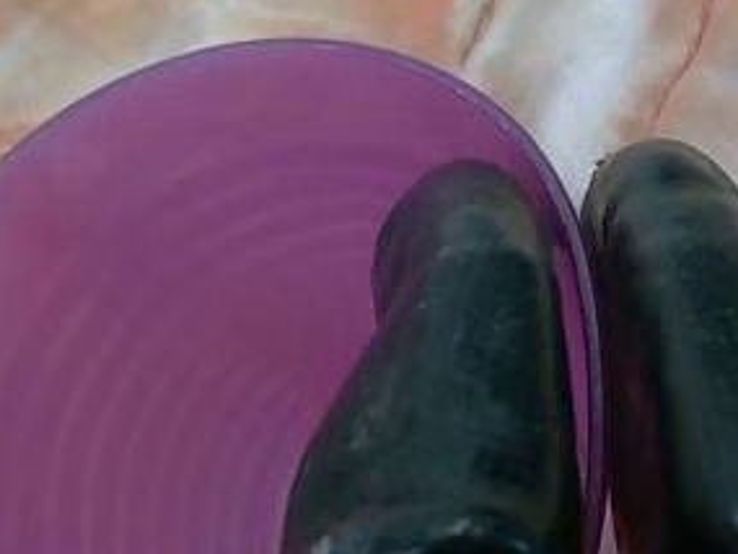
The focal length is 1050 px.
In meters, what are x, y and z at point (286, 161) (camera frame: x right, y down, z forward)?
(-0.010, -0.015, 0.134)

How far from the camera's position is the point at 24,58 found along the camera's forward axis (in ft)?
1.071

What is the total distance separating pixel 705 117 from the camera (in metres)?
0.178

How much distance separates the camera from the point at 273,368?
149 mm

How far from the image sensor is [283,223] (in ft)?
0.454

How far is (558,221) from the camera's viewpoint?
98 mm

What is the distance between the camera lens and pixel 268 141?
132 mm

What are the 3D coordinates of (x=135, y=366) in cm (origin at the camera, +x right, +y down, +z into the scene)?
(-3.0, 1.2, 14.1)

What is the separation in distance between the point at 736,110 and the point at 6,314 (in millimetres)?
121

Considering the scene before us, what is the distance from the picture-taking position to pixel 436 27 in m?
0.232

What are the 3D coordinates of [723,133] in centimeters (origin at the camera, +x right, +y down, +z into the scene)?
(6.2, -2.5, 17.5)

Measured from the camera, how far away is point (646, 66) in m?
0.193

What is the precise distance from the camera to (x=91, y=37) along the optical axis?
31.2cm
